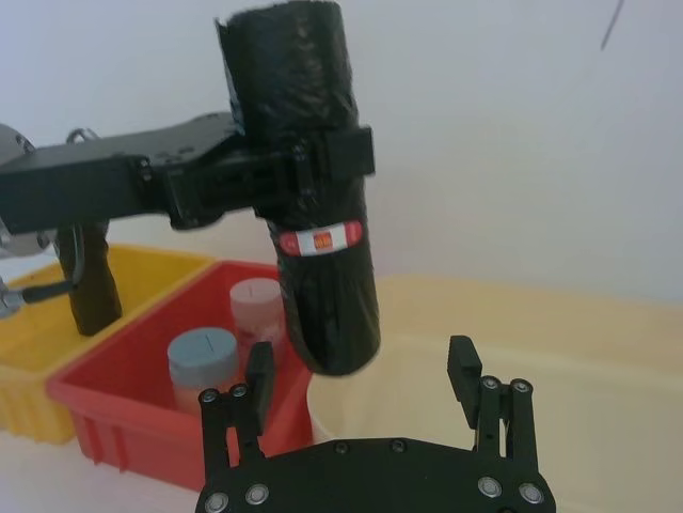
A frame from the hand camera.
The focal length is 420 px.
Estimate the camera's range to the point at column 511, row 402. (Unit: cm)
14.1
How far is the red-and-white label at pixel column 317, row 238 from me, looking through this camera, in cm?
16.2
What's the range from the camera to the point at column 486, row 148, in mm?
396
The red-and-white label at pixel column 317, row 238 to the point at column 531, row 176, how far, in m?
0.307
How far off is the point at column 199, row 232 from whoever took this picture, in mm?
567
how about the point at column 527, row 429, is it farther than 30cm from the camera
no
